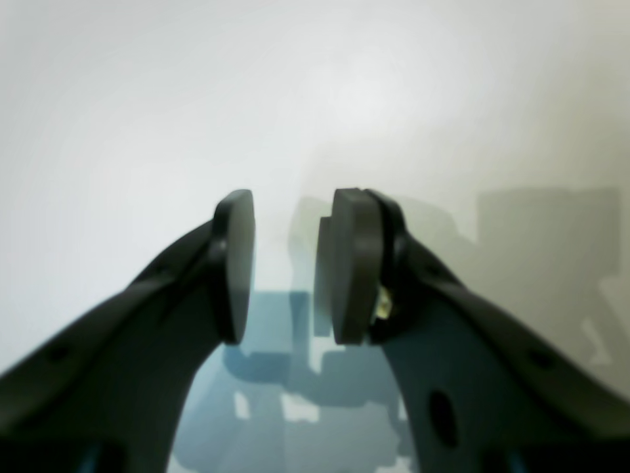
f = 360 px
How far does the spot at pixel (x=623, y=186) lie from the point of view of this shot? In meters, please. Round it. 0.13 meters
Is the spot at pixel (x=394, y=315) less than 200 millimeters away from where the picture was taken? yes
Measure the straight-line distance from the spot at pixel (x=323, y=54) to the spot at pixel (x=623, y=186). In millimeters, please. 122 millimeters
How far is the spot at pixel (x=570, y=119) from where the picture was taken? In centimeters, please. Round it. 13 centimeters
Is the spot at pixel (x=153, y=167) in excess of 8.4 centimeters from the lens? yes
